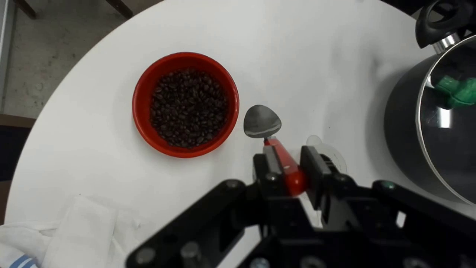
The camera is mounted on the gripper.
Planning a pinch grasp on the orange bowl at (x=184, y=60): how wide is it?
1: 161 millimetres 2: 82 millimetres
1: 161 millimetres
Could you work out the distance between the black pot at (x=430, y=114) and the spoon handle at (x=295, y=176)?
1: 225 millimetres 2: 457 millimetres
2: 457 millimetres
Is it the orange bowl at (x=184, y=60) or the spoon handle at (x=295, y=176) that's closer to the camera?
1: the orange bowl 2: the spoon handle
2: the spoon handle
